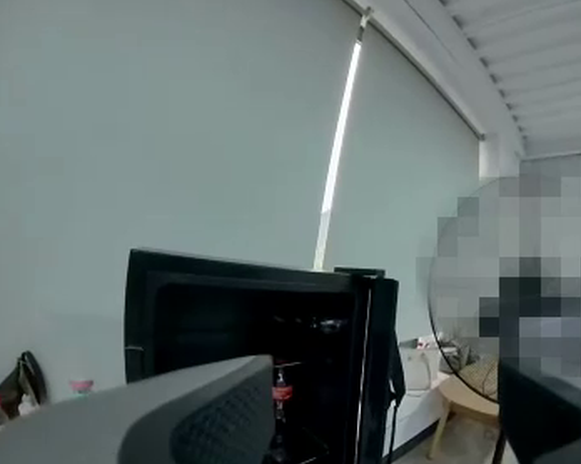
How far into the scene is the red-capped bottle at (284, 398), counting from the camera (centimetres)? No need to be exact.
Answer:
54 centimeters
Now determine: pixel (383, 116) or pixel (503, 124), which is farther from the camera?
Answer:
Pixel (503, 124)
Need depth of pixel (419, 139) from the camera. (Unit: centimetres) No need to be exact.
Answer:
150 centimeters
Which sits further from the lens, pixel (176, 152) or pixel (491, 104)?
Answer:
Pixel (491, 104)
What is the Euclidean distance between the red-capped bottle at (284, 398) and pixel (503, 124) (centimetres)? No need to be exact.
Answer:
298 centimeters
